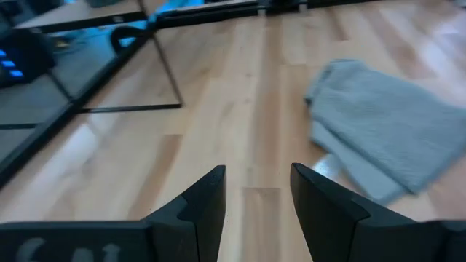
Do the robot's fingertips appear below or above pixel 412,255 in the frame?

The robot's fingertips appear above pixel 412,255 in the frame.

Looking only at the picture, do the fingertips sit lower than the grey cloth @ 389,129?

Yes.

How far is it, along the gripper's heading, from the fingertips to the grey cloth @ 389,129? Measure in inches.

I'd say 6.0 inches.

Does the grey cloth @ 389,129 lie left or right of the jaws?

It's right for the grey cloth @ 389,129.

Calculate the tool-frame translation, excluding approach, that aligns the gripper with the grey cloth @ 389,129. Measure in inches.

You'd move 6.4 inches right and 1.2 inches down.

